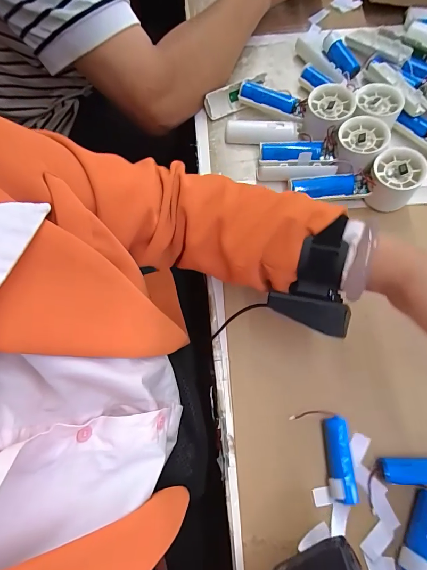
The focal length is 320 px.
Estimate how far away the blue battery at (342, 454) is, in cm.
31.1
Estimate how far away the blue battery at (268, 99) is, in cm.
43.6
